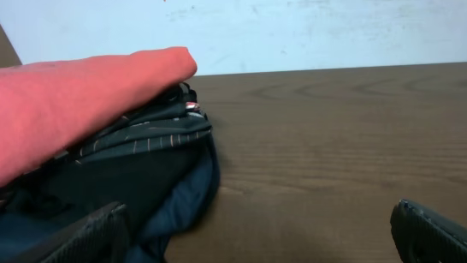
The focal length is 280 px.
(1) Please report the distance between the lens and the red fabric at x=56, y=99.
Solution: The red fabric at x=56, y=99 sits about 21.7 cm away.
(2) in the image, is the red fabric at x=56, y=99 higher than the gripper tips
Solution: Yes.
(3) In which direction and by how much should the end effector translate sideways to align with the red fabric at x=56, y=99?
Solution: 16.2 cm to the left, approximately.
